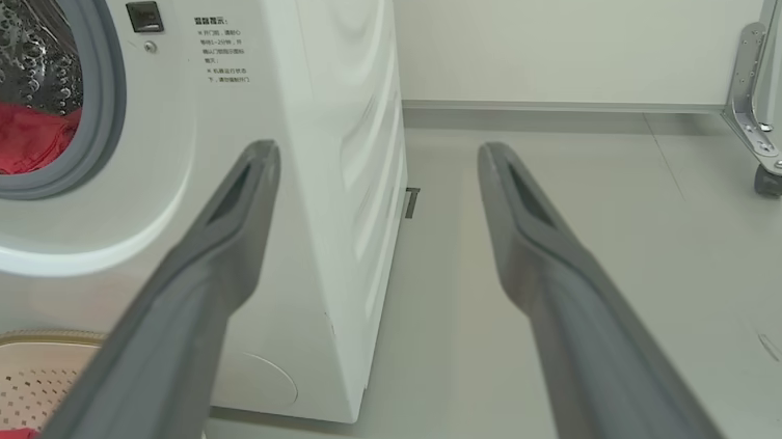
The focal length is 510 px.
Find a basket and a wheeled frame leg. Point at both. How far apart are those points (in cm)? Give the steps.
Basket: pixel (6, 381), depth ≈ 52.1 cm
Wheeled frame leg: pixel (777, 170), depth ≈ 74.8 cm
Difference in the image plane ≈ 102.7 cm
Depth difference = 74.8 - 52.1 = 22.7 cm
Distance = √(difference in the image plane² + depth difference²) = √(102.7² + 22.7²) = 105.2 cm
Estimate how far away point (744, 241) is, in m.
0.700
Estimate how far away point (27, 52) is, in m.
0.685
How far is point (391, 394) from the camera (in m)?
0.571
